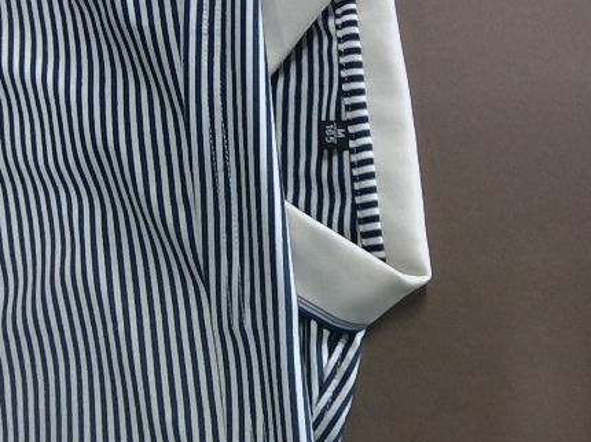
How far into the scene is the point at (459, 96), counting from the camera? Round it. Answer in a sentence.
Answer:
The point at (459, 96) has a depth from the camera of 30 cm.
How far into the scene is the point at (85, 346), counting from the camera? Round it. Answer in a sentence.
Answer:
The point at (85, 346) has a depth from the camera of 33 cm.
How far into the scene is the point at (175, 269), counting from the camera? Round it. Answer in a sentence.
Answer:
The point at (175, 269) has a depth from the camera of 32 cm.
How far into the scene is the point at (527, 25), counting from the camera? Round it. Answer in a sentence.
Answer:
The point at (527, 25) has a depth from the camera of 29 cm.
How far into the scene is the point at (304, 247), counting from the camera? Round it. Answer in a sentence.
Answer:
The point at (304, 247) has a depth from the camera of 30 cm.
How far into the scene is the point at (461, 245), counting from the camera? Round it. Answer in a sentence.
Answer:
The point at (461, 245) has a depth from the camera of 29 cm.
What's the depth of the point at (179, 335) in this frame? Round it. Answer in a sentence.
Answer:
Along the camera's viewing axis, the point at (179, 335) is 32 cm out.
